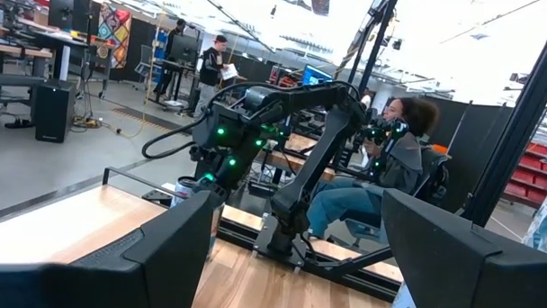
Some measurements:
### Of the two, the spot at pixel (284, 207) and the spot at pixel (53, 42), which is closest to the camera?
spot at pixel (284, 207)

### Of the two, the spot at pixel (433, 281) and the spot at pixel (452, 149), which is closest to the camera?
spot at pixel (433, 281)

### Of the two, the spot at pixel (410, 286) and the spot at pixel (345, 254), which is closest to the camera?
spot at pixel (410, 286)

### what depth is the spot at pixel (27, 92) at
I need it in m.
3.488

